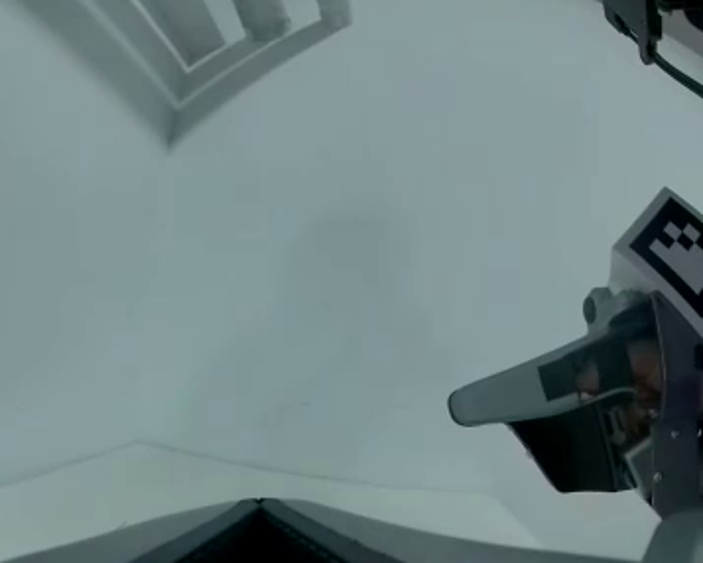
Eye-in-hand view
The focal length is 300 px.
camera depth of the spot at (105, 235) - 20in
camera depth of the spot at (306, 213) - 27in
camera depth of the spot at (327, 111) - 30in
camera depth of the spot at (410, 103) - 30in
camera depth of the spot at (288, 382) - 23in
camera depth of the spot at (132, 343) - 22in
